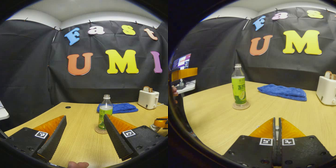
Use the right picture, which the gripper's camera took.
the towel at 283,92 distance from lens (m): 0.451
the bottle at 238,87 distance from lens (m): 0.327
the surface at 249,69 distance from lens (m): 0.911
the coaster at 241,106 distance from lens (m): 0.349
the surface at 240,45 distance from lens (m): 0.947
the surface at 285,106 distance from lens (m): 0.323
